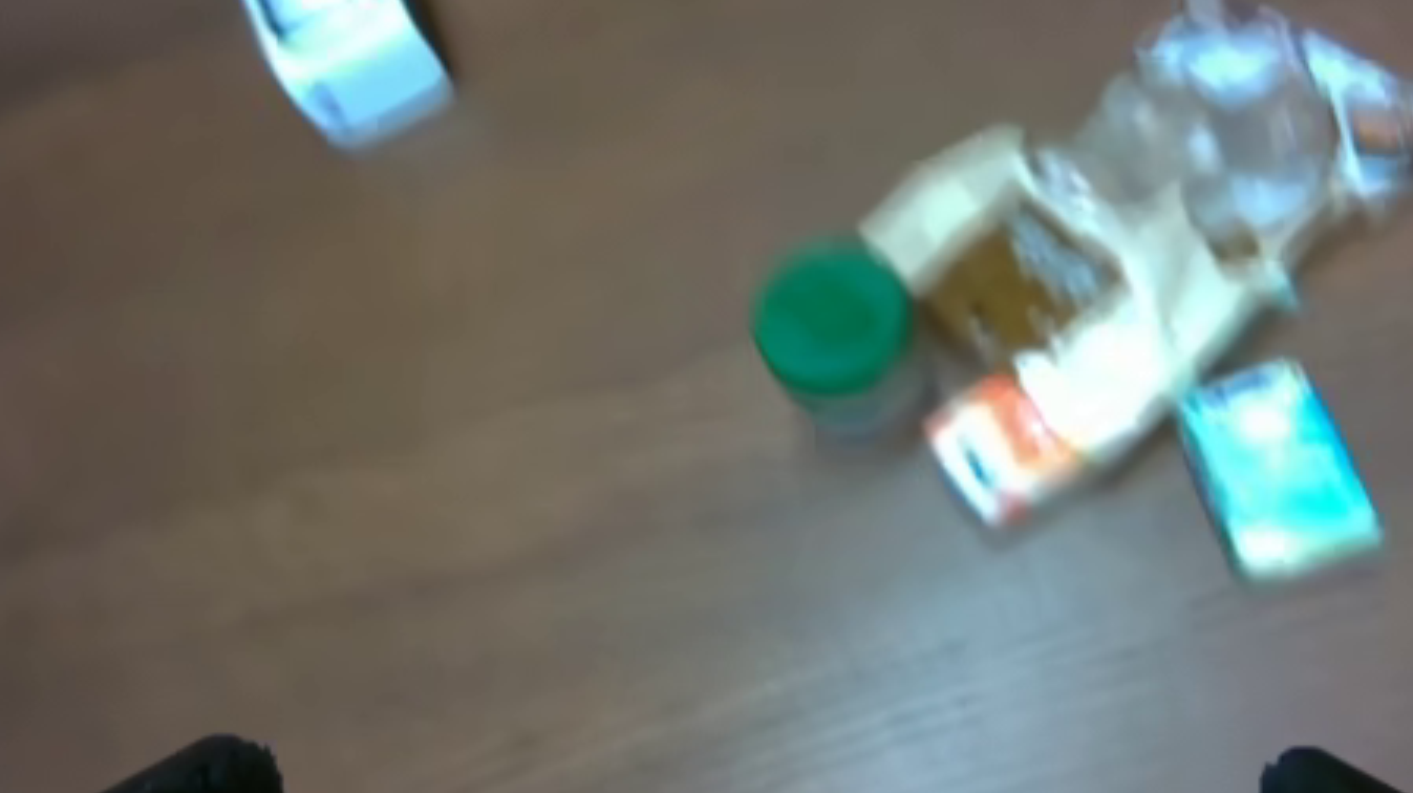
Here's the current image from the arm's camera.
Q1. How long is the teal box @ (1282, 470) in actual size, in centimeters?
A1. Approximately 8.2 centimeters.

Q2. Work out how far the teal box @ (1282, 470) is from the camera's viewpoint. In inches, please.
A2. Approximately 15.6 inches.

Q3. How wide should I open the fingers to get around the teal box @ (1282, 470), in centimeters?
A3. Approximately 5.6 centimeters.

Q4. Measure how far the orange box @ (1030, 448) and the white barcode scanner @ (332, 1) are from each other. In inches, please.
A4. Approximately 18.8 inches.

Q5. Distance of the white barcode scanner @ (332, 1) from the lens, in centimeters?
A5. Approximately 59.5 centimeters.

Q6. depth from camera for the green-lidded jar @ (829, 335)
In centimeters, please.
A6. Approximately 41.0 centimeters.

